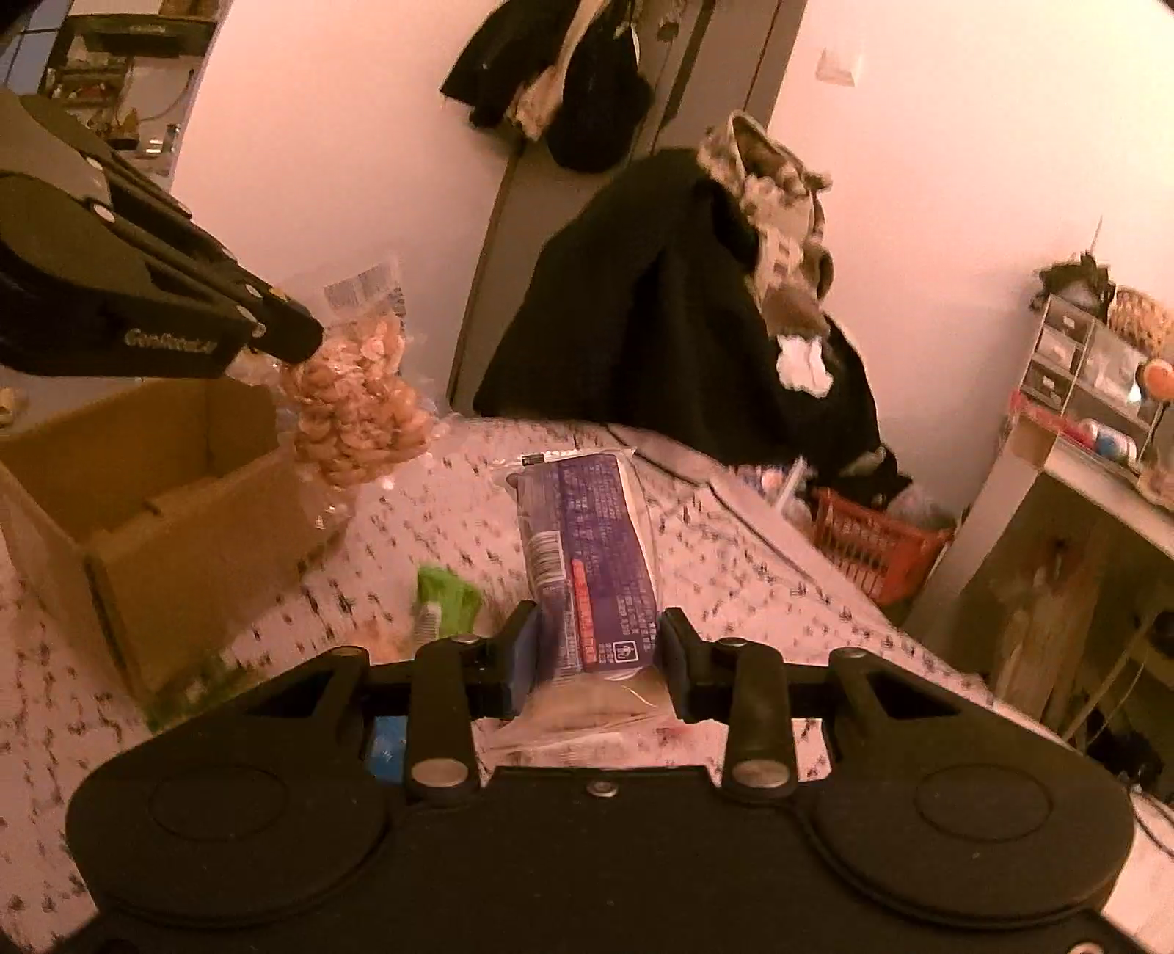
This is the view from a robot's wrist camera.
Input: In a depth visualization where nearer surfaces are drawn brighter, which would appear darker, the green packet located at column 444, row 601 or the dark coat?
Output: the dark coat
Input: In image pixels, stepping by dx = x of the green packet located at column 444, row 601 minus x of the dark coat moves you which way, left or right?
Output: left
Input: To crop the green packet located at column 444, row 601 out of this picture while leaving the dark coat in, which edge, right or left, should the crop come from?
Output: left
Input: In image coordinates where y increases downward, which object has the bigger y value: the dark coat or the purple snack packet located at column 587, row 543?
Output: the purple snack packet
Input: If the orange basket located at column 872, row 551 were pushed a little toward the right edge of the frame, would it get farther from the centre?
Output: yes
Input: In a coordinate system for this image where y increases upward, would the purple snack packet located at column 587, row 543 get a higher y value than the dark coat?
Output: no
